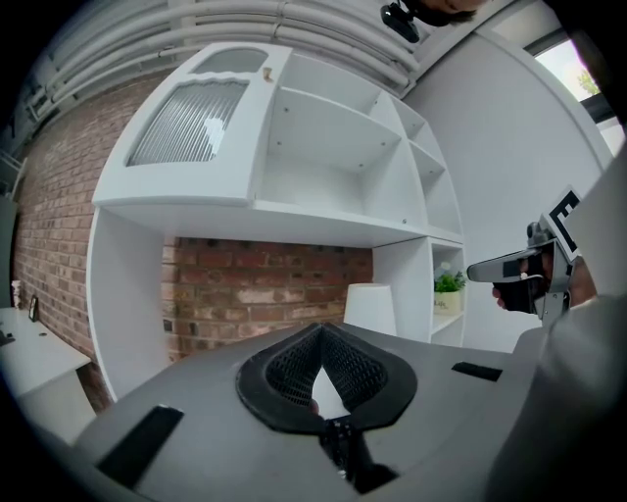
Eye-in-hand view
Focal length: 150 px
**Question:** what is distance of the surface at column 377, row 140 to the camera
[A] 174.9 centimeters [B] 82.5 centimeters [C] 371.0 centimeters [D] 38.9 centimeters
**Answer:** D

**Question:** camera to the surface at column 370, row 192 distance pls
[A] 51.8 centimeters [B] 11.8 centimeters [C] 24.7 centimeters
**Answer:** A

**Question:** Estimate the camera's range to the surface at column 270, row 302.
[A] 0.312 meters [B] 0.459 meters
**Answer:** B

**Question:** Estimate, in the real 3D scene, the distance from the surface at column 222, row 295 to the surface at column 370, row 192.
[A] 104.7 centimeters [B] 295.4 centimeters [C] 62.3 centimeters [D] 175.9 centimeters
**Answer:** C

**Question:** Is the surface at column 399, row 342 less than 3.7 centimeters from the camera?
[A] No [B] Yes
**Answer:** A

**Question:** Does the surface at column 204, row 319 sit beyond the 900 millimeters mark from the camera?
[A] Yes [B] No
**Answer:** B

